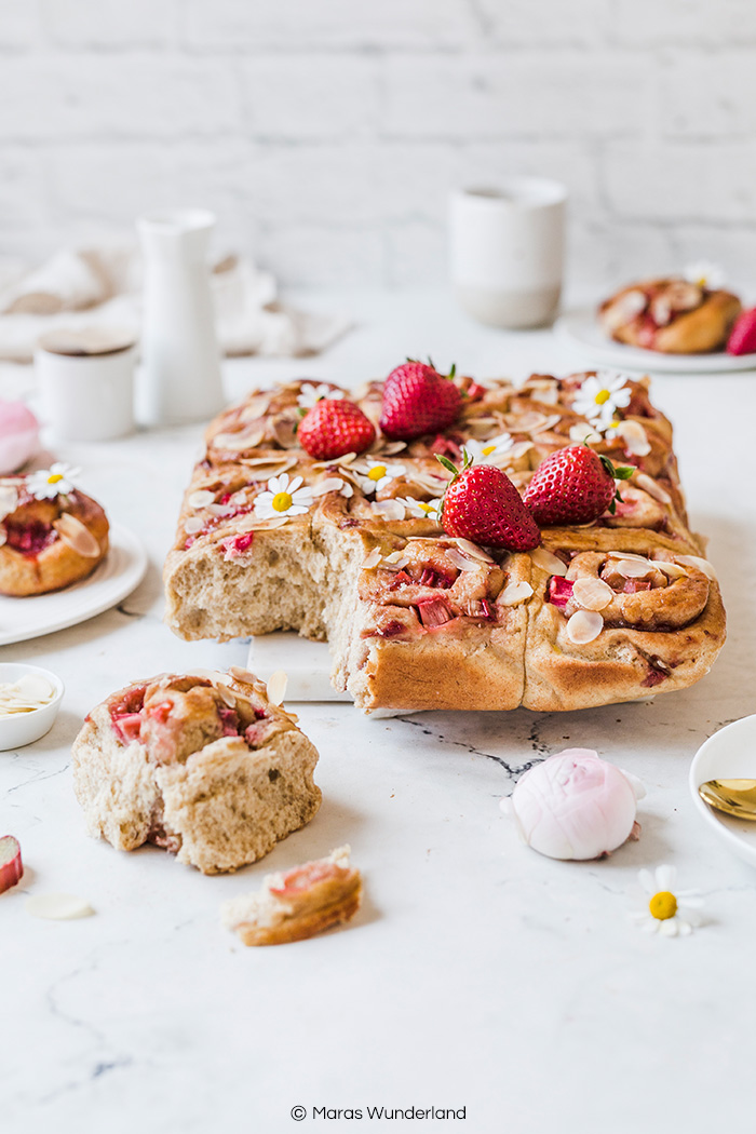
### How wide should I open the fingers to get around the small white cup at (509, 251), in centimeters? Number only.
7.2

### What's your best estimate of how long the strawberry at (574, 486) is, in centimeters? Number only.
4.5

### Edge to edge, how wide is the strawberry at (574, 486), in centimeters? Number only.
3.1

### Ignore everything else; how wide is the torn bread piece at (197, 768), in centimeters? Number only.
8.2

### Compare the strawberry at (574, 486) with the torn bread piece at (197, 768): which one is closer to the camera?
torn bread piece

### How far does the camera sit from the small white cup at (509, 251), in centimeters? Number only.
112.2

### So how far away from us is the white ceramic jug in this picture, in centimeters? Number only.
99.0

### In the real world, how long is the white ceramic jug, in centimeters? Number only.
11.9

